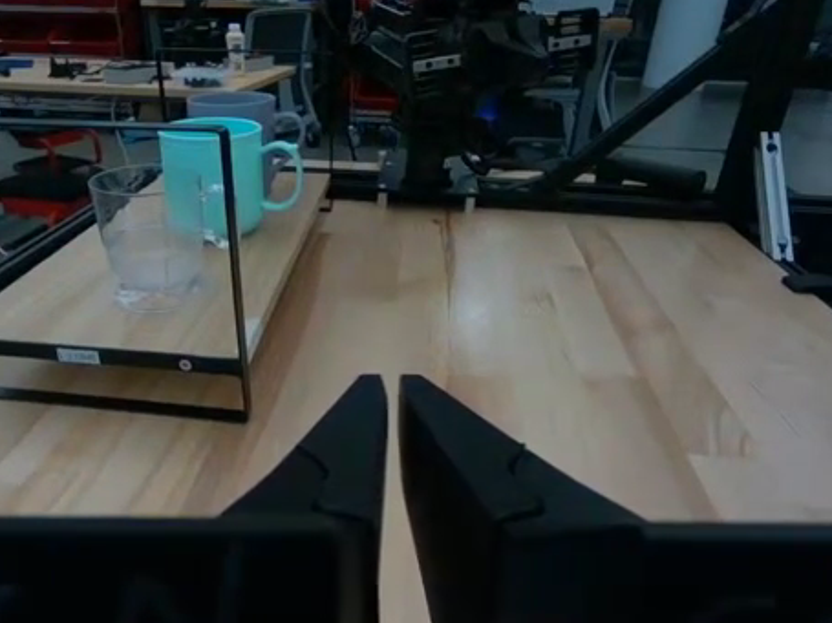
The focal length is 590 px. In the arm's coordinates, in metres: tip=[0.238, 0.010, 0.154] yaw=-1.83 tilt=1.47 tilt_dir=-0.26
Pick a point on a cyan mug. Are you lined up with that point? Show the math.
Cyan mug: pixel (191, 163)
Spot straight below the gripper: below the picture
Error right in the picture ≈ -0.133 m
Error up in the picture ≈ 0.385 m
Picture right, in the arm's axes = (cos(yaw), sin(yaw)) = (cos(-1.83), sin(-1.83)) = (-0.256, -0.967)
Picture up, in the arm's axes = (-sin(yaw), cos(yaw)) = (0.967, -0.256)
Move = error right × picture right + error up × picture up = -0.133 × (-0.256, -0.967) + 0.385 × (0.967, -0.256) = (0.406, 0.030) m
New position = tip + move = (0.238, 0.010) + (0.406, 0.030) = (0.644, 0.040) m
Length of the move = √(0.406² + 0.030²) = 0.407 m
Lined up (within 0.02 m)? 0.407 ≥ 0.02, so no
